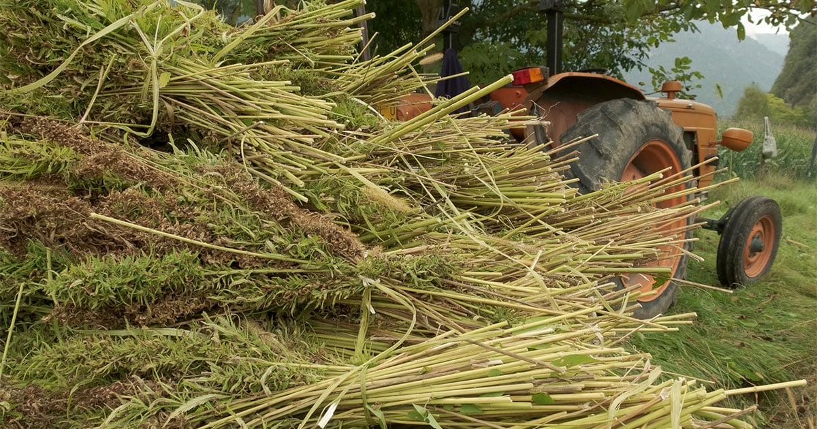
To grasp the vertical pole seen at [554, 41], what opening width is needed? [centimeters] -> 7.7 cm wide.
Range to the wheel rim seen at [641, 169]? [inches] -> About 150.2 in.
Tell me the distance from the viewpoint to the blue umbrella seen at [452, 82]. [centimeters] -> It's 376.7 cm away.
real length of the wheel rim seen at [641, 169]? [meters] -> My estimate is 0.871 m.
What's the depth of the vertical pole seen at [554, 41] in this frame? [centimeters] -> 379.3 cm.
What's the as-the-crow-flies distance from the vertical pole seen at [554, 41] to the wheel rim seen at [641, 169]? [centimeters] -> I'd say 86.2 cm.
